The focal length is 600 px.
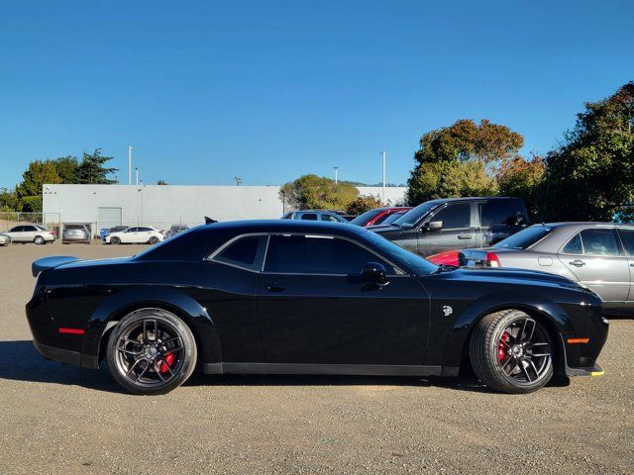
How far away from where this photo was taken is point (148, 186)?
59906mm

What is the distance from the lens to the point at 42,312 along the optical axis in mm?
5145

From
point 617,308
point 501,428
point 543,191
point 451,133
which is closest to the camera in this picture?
point 501,428

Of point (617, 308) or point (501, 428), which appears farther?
point (617, 308)

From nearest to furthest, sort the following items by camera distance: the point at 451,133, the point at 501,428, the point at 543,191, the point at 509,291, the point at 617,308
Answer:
the point at 501,428 < the point at 509,291 < the point at 617,308 < the point at 543,191 < the point at 451,133

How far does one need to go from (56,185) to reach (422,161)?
36513mm

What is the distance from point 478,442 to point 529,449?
312mm

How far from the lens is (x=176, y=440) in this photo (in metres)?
4.01

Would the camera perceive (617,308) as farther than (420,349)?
Yes

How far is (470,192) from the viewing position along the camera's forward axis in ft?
82.4

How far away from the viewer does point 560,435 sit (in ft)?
13.4

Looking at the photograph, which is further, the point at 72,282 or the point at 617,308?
the point at 617,308

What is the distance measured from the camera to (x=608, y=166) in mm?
13562

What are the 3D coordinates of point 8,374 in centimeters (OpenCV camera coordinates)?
(-293, 130, 571)

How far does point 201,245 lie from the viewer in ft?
17.2

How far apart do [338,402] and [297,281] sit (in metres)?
1.02

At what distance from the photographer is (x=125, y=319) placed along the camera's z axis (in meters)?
5.03

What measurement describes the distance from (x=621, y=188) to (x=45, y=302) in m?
12.4

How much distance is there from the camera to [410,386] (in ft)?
17.2

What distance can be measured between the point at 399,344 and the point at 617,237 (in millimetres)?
4857

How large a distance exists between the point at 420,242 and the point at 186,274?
23.7 feet

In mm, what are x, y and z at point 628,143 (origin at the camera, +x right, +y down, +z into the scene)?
(6864, -2062, 13266)

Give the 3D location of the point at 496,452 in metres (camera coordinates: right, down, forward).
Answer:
(1.13, 1.35, 3.78)
